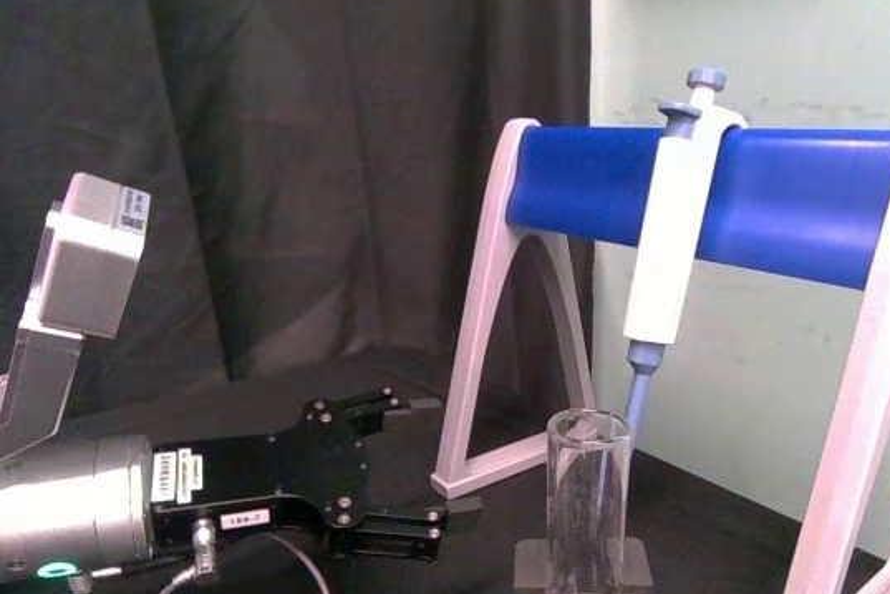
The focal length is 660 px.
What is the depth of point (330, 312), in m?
0.783
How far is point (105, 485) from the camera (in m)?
0.278
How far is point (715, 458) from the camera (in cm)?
88.8
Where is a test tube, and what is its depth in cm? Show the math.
Pixel: (587, 438)
Edges: (549, 551), (622, 551)
Span in the image = 622 - 549 = 73 px
True span ≈ 1.6 cm
Depth = focal length · true span / span in the image = 660 · 1.6 / 73 = 14.5 cm
